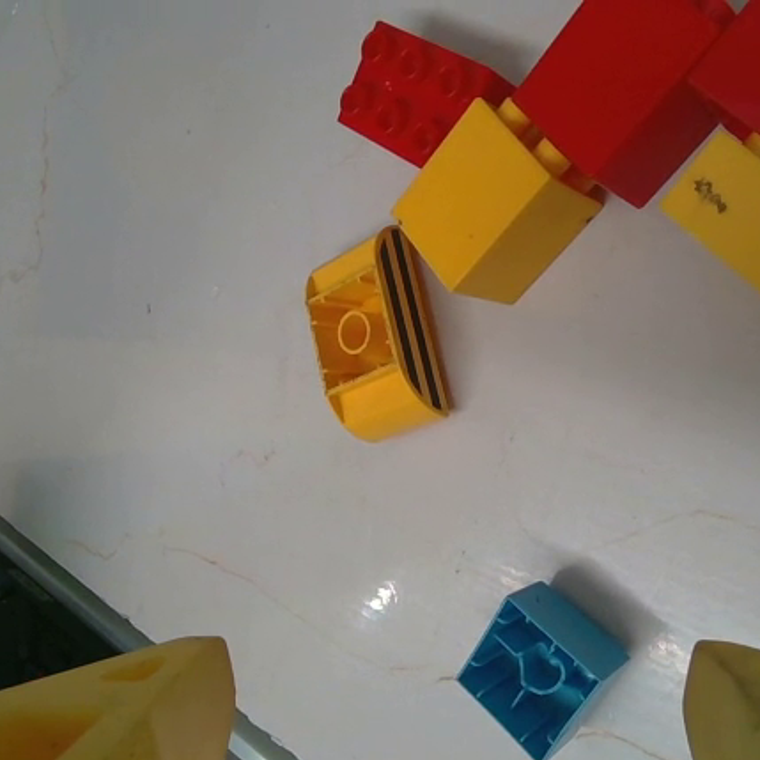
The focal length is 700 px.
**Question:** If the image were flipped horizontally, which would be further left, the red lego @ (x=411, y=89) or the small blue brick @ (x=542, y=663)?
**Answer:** The small blue brick.

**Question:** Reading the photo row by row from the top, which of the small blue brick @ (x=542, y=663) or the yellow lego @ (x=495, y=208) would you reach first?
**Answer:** The yellow lego.

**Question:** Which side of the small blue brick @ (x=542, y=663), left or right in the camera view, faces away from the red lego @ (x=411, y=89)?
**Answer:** Right.

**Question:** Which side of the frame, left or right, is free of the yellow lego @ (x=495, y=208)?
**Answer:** Left.

